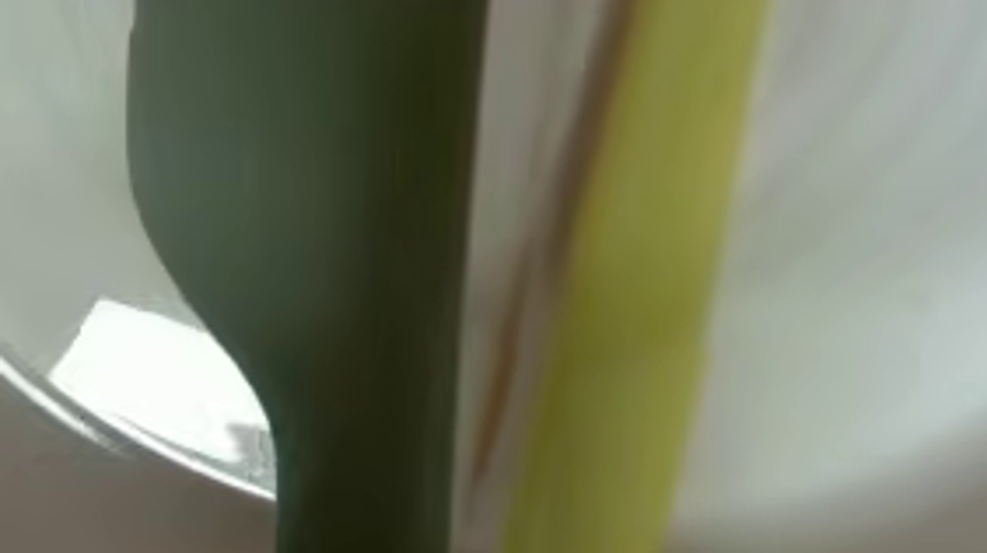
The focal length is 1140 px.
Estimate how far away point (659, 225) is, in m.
0.122
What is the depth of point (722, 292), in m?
0.125
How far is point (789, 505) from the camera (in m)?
0.131
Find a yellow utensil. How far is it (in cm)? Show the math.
Location: (621, 348)
Edges: (600, 137), (737, 166)
Span in pixels = √((737 - 600)² + (166 - 137)²) = 140 px
True span ≈ 1.5 cm
Depth = focal length · true span / span in pixels = 1140 · 1.5 / 140 = 12.2 cm
